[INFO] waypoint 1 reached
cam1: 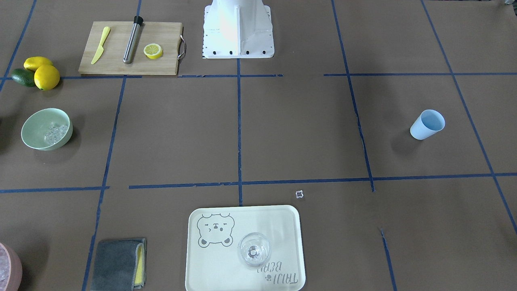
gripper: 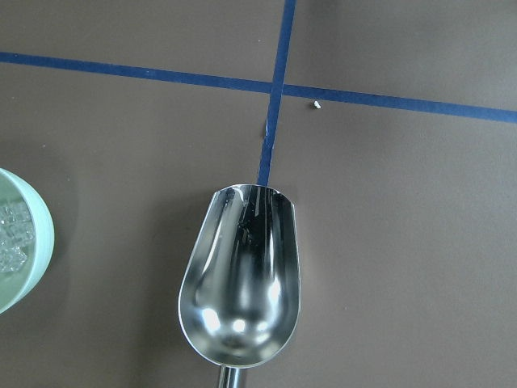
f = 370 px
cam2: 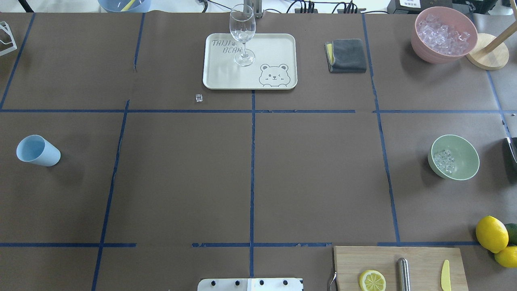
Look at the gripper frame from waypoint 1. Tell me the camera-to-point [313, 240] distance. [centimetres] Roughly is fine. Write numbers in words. Thirty-three centimetres
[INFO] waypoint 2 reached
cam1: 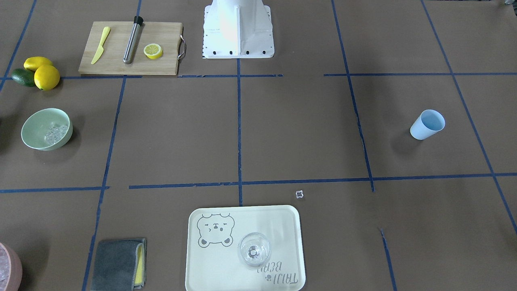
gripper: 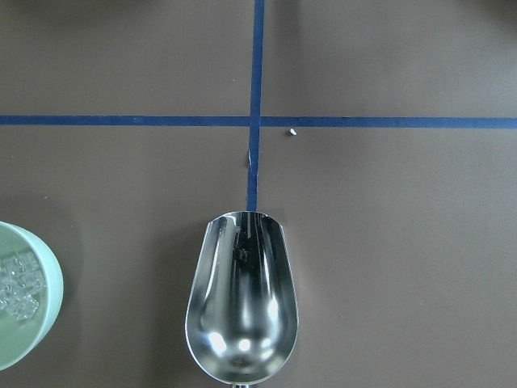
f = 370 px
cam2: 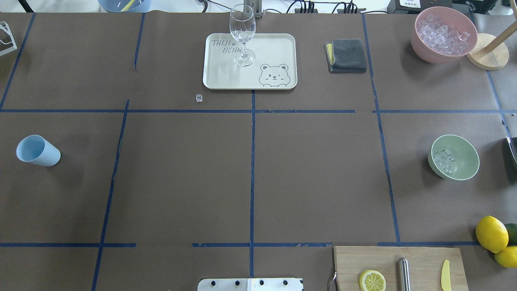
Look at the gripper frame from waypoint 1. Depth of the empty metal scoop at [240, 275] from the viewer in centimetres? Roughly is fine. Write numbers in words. Thirty-one centimetres
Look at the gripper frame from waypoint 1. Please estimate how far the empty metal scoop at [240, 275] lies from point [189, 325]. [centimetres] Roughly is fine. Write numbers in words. Six centimetres
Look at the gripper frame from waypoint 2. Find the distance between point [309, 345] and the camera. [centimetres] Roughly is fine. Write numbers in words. Thirty-five centimetres
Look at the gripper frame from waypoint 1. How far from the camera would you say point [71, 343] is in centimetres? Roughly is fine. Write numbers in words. Thirty-five centimetres
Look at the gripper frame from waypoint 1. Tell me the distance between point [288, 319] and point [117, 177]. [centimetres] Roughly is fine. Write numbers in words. Twenty centimetres
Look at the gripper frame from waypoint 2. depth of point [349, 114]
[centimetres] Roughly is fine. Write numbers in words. Thirty-six centimetres
